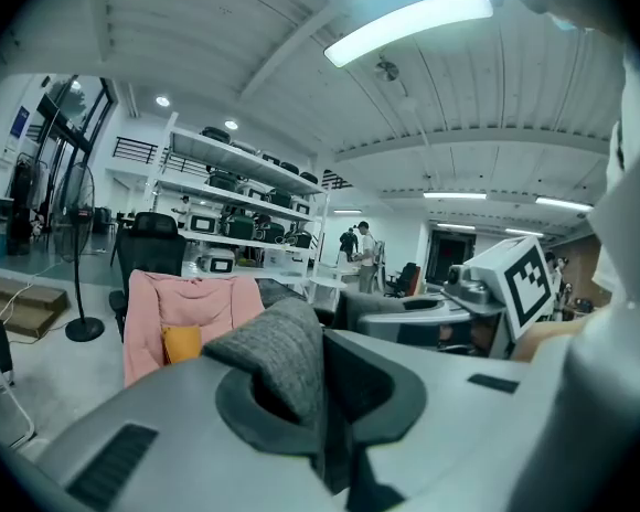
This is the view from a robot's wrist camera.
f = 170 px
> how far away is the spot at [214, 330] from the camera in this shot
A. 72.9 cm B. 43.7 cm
A
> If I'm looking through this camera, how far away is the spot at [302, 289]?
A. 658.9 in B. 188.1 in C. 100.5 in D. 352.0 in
C
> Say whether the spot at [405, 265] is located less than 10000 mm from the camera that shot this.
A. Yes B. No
A
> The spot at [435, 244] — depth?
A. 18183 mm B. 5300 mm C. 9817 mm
B
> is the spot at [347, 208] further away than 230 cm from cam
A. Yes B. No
A
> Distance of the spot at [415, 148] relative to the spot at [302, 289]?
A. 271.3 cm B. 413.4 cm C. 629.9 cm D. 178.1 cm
A
